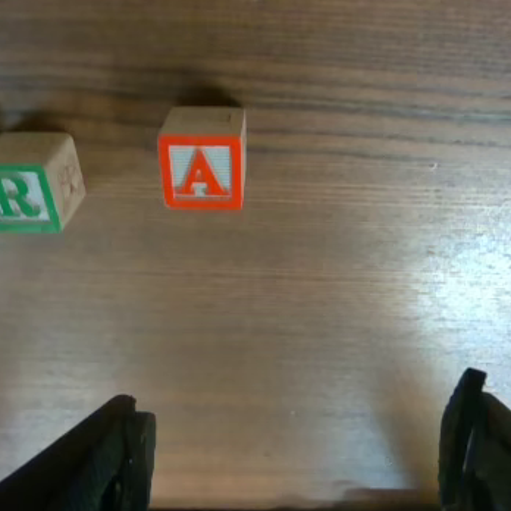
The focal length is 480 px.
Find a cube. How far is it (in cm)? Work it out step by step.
Pixel: (30, 191)
Edge pixels: (26, 132), (26, 231)
Size in pixels = 231 - 132 = 99 px
Actual size: about 4.0 cm
Depth = focal length * actual size / size in pixels = 480 * 4.0 / 99 = 19.4 cm
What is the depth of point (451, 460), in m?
0.081
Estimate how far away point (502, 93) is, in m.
0.190
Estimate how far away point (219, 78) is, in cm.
18.6
